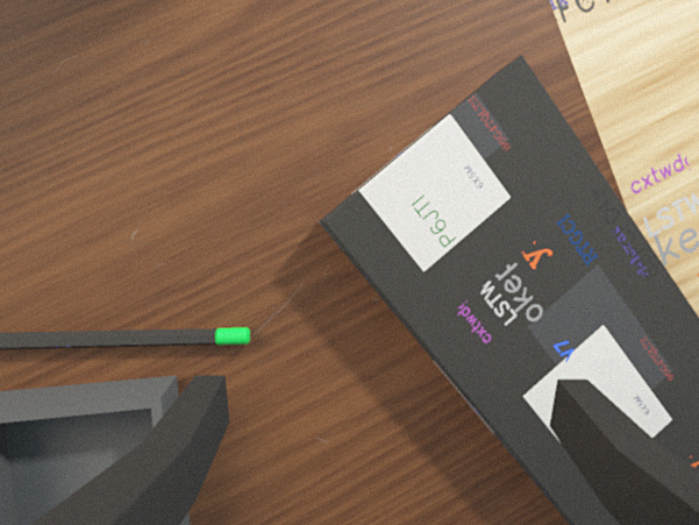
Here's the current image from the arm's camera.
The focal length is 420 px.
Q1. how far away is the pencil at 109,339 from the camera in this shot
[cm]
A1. 17.7 centimeters

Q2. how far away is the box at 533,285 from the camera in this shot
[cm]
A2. 18.5 centimeters

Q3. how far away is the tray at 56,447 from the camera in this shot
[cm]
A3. 18.1 centimeters

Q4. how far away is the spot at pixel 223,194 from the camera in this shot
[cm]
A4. 18.5 centimeters

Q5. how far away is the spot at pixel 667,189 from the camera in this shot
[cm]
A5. 21.8 centimeters

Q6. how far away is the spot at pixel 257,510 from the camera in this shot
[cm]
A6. 20.0 centimeters

